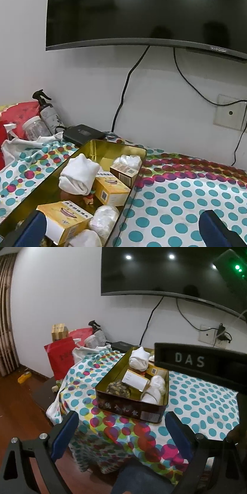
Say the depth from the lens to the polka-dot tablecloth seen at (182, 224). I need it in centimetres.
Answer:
27.6
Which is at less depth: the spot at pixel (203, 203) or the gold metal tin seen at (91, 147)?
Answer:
spot at pixel (203, 203)
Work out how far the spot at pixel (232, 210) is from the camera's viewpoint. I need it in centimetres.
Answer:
30.2
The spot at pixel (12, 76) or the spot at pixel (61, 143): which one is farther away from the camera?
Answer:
spot at pixel (12, 76)
